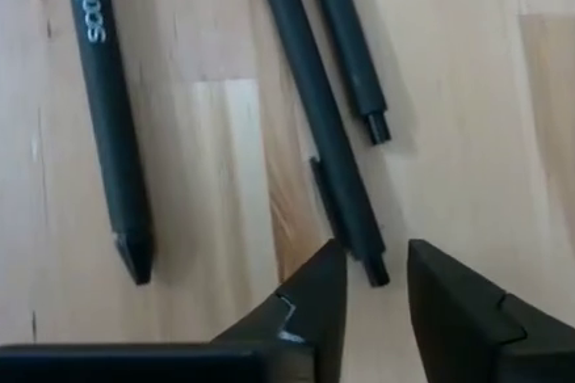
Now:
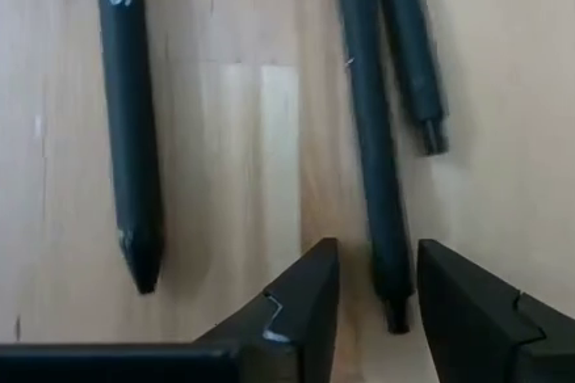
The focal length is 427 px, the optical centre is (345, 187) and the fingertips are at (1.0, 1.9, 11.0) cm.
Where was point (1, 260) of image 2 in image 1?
[14, 264]
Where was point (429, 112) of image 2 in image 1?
[370, 107]
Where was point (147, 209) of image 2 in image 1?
[137, 211]
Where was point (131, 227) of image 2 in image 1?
[125, 229]
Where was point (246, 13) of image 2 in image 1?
[206, 36]
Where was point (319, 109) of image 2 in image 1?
[277, 113]
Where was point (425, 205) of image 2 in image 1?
[380, 189]
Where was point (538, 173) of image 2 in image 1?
[477, 155]
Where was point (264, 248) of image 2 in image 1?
[242, 238]
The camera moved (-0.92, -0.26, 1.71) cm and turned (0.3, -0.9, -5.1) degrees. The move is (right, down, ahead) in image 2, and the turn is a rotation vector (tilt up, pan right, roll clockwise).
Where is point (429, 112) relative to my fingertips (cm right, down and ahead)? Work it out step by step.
Same point in image 1: (370, 107)
Lens distortion: small
Without the rotation = (370, 107) rotated by (-0.3, 0.9, 5.1) degrees = (384, 112)
Disparity in x = 384 − 429 = -45 px
Pixels from centre = 384 − 345 = 39 px
Depth = (focal length × move right − pixels from centre × move ahead) ÷ disparity = (427 × (-0.92) − 39 × 1.71) ÷ (-45) = (-392.84 − 66.69) ÷ (-45) = -459.53 ÷ (-45) = 10.2 cm
Right of the camera = (x − centre x) × depth ÷ focal length = (429 − 345) × 10.2 ÷ 427 = 2.0 cm
Down from the camera = (y − centre y) × depth ÷ focal length = (112 − 187) × 10.2 ÷ 427 = -1.8 cm
From the fingertips = (right, down, depth) − fingertips = (2.0, -1.8, 10.2) − (1.0, 1.9, 11.0) = (1.0, -3.7, -0.8) cm
Between the fingers? no
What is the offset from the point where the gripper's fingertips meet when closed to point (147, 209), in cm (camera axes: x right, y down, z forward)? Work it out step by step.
Same point in image 1: (137, 211)
Lens distortion: small
Without the rotation = (137, 211) rotated by (-0.3, 0.9, 5.1) degrees = (144, 195)
Disparity in y = 195 − 209 = -14 px
Pixels from centre = 195 − 187 = 8 px
Depth = (focal length × move down − pixels from centre × move ahead) ÷ disparity = (427 × (-0.26) − 8 × 1.71) ÷ (-14) = (-111.02 − 13.68) ÷ (-14) = -124.7 ÷ (-14) = 8.9 cm
Right of the camera = (x − centre x) × depth ÷ focal length = (147 − 345) × 8.9 ÷ 427 = -4.1 cm
Down from the camera = (y − centre y) × depth ÷ focal length = (209 − 187) × 8.9 ÷ 427 = 0.5 cm
From the fingertips = (right, down, depth) − fingertips = (-4.1, 0.5, 8.9) − (1.0, 1.9, 11.0) = (-5.1, -1.4, -2.1) cm
Between the fingers? no
